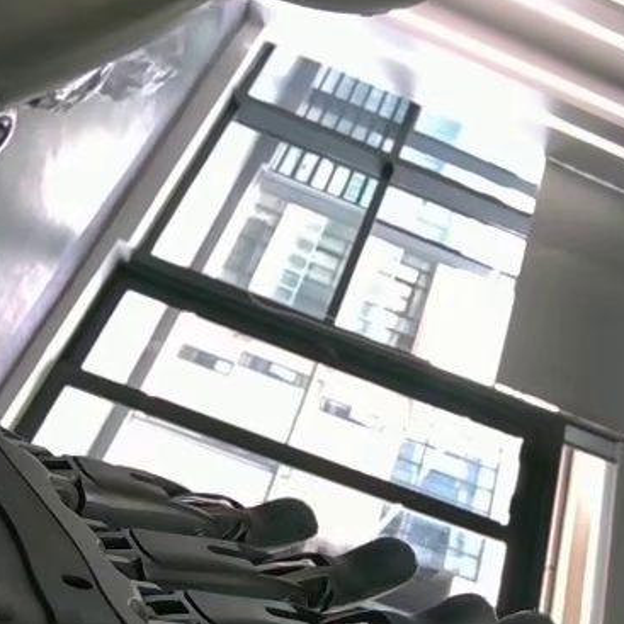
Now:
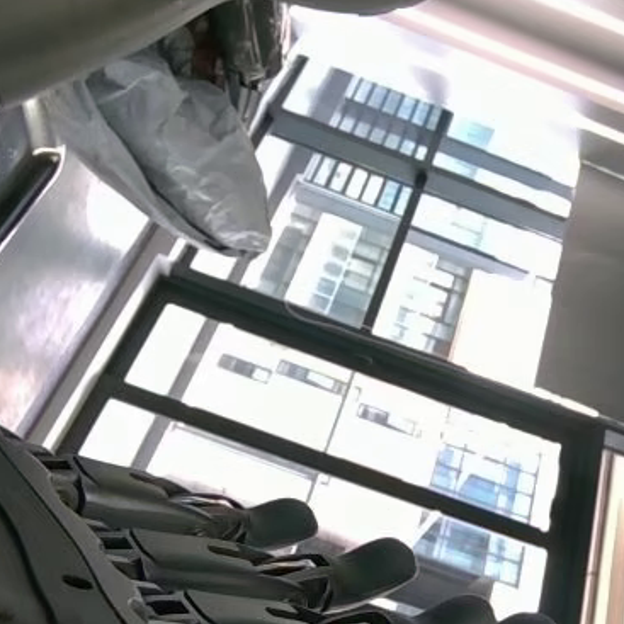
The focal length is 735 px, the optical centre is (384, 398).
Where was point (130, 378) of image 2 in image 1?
[87, 365]
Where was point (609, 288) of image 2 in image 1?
[572, 285]
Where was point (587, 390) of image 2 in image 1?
[548, 386]
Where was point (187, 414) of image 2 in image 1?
[147, 403]
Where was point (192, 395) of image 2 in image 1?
[152, 384]
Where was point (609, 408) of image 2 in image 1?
[570, 405]
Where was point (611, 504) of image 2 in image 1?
[569, 499]
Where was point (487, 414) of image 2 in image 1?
[449, 408]
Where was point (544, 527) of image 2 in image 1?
[504, 522]
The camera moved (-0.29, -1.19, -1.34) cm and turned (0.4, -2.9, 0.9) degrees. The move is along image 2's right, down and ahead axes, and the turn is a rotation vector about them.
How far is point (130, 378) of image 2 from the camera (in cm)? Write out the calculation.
In image 1: (87, 365)
Lens distortion: small
Without the rotation = (87, 365) rotated by (-0.4, 2.9, -0.9) degrees = (129, 375)
Parallax in y = 375 - 378 = -3 px, too small to triangulate
Depth ~ 366.7 cm
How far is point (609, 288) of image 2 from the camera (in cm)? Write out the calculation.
In image 1: (572, 285)
Lens distortion: small
Without the rotation = (572, 285) rotated by (-0.4, 2.9, -0.9) degrees = (610, 285)
Parallax in y = 285 - 288 = -3 px, too small to triangulate
Depth ~ 450.2 cm
